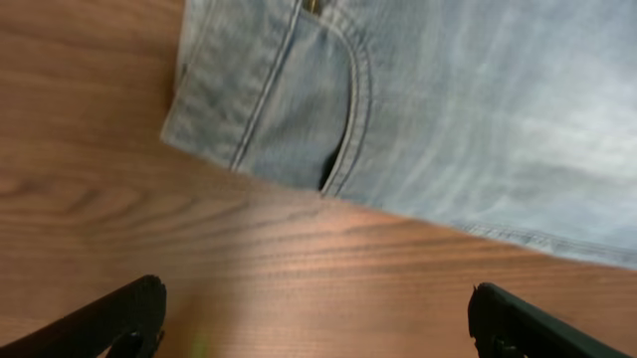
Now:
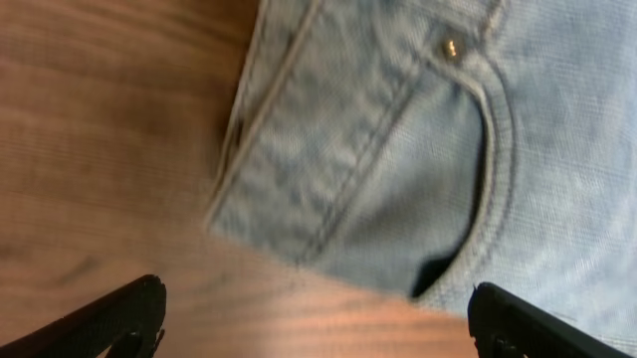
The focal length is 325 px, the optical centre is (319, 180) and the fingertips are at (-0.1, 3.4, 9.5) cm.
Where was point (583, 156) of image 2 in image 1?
[414, 75]
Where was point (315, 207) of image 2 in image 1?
[238, 121]
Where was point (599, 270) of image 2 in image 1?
[444, 156]
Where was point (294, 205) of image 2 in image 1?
[223, 120]
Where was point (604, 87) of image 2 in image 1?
[420, 22]
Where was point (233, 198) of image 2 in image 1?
[181, 116]
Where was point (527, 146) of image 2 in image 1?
[377, 69]
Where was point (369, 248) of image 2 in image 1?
[280, 147]
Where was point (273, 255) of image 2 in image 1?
[212, 156]
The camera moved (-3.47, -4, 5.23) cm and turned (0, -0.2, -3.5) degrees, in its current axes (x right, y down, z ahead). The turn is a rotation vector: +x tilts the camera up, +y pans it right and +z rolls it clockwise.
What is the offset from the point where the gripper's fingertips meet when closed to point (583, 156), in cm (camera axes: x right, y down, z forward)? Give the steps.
Same point in image 1: (414, 75)
Lens distortion: small
Corrected for the turn = (414, 75) rotated by (0, 0.2, 3.5) degrees = (421, 81)
Parallax in x = 421 - 583 = -162 px
Pixels from centre = 421 - 319 = 102 px
Depth = (focal length * move right - pixels from centre * move ahead) / parallax = (325 * (-3.47) - 102 * 5.23) / (-162) = (-1127.75 - 533.46) / (-162) = -1661.21 / (-162) = 10.3 cm
Right of the camera = (x - centre x) * depth / focal length = (583 - 319) * 10.3 / 325 = 8.4 cm
Down from the camera = (y - centre y) * depth / focal length = (156 - 180) * 10.3 / 325 = -0.8 cm
Offset = (right, down, depth) - fingertips = (8.4, -0.8, 10.3) - (-0.1, 3.4, 9.5) = (8.5, -4.2, 0.8) cm
Between the fingers? no
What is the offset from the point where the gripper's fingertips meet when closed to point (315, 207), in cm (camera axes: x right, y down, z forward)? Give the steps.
Same point in image 1: (238, 121)
Lens distortion: small
Corrected for the turn = (238, 121) rotated by (0, 0.2, 3.5) degrees = (243, 116)
Parallax in y = 116 - 207 = -91 px
Pixels from centre = 116 - 180 = -64 px
Depth = (focal length * move down - pixels from centre * move ahead) / parallax = (325 * (-4) - (-64) * 5.23) / (-91) = (-1300 - (-334.72)) / (-91) = -965.28 / (-91) = 10.6 cm
Right of the camera = (x - centre x) * depth / focal length = (315 - 319) * 10.6 / 325 = -0.1 cm
Down from the camera = (y - centre y) * depth / focal length = (207 - 180) * 10.6 / 325 = 0.9 cm
Offset = (right, down, depth) - fingertips = (-0.1, 0.9, 10.6) - (-0.1, 3.4, 9.5) = (0.0, -2.5, 1.1) cm
Between the fingers? no
